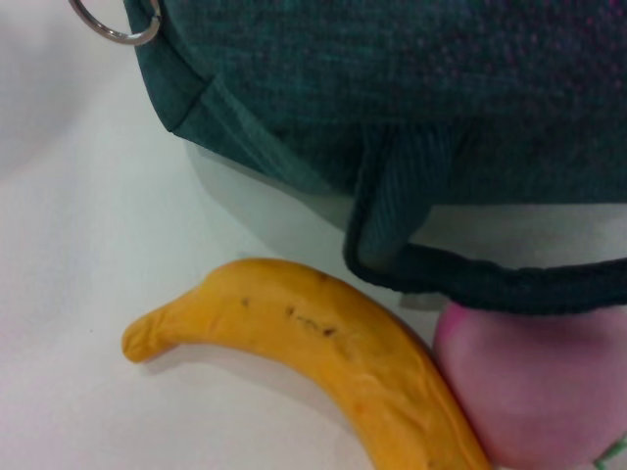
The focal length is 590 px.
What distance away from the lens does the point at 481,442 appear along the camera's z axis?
18.5 centimetres

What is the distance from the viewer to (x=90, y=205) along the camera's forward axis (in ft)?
0.841

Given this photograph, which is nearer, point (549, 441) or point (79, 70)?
point (549, 441)

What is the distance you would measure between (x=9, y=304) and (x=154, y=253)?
5.9 cm

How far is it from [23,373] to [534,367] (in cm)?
18.4

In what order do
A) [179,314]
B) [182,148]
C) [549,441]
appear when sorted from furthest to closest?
[182,148]
[179,314]
[549,441]

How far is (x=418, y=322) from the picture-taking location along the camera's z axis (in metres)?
0.231

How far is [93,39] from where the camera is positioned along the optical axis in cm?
28.9

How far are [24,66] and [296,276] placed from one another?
0.582ft

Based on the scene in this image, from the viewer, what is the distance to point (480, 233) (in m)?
0.253

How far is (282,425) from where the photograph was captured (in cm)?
22.1

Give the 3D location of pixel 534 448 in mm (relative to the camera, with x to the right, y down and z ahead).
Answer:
(64, 63, 179)

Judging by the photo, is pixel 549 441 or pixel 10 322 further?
pixel 10 322

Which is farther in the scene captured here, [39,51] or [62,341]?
[39,51]

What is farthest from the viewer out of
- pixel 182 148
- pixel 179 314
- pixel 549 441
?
pixel 182 148

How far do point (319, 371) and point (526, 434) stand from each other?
6.7cm

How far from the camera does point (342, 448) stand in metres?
0.217

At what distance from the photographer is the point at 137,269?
24.4 centimetres

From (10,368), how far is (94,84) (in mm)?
132

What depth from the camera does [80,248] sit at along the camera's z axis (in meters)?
0.248

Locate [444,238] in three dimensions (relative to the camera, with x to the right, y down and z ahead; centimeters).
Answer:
(5.2, 0.1, 25.1)

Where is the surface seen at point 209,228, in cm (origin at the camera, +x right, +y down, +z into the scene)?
(-4.7, -0.4, 25.1)

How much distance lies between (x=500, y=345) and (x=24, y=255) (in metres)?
0.190
